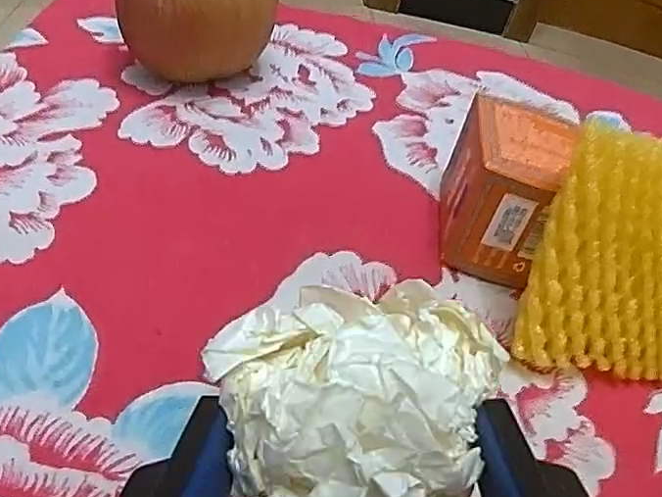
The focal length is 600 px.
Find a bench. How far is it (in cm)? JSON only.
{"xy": [193, 237], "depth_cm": 18.9}
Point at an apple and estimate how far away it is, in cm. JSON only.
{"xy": [198, 9], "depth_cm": 21.3}
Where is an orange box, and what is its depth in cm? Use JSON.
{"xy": [501, 198], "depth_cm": 18.3}
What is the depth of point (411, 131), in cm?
26.1
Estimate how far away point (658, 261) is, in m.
0.172
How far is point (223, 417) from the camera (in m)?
0.106
